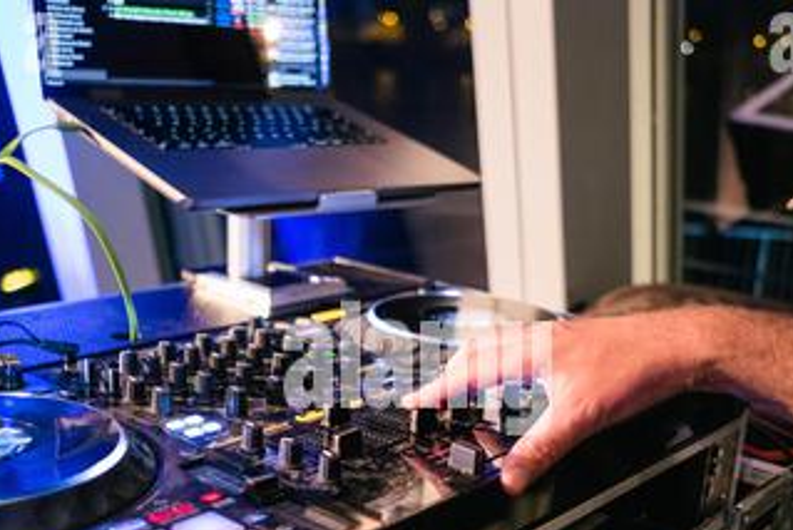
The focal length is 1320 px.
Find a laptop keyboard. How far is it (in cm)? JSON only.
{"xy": [239, 125], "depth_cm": 114.0}
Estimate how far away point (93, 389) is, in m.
0.896
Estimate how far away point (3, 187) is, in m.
1.223
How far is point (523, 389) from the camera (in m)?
0.865
